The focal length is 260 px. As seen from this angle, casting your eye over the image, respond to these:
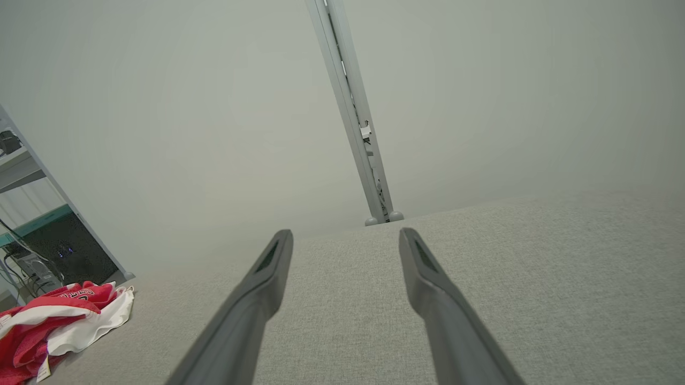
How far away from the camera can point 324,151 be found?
27.57 inches

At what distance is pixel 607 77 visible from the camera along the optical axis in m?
0.539

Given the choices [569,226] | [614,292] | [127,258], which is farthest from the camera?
[127,258]

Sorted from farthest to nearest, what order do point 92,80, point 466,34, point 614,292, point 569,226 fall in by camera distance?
point 92,80, point 466,34, point 569,226, point 614,292

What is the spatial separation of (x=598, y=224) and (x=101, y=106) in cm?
109.1

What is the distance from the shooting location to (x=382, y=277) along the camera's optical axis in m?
0.314

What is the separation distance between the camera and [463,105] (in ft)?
2.004

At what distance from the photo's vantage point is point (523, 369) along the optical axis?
18.4 cm

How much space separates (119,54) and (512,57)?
3.101 ft

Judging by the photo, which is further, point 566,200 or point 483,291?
point 566,200

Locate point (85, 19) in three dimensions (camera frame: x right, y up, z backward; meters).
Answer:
(-0.638, 0.432, -0.621)

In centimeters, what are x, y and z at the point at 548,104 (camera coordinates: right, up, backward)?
(47.5, 19.9, -58.2)

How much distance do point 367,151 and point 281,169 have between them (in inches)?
9.57

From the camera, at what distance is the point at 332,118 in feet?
2.181

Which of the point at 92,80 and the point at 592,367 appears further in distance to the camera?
the point at 92,80

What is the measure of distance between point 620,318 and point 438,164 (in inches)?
20.33

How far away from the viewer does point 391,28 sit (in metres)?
0.567

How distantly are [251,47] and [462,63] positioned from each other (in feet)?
1.592

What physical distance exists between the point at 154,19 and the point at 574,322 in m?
0.912

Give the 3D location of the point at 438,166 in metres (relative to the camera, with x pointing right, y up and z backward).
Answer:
(0.254, 0.065, -0.681)

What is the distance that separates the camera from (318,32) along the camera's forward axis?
59.1 centimetres

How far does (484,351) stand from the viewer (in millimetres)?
59

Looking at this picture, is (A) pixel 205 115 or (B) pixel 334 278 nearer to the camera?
(B) pixel 334 278
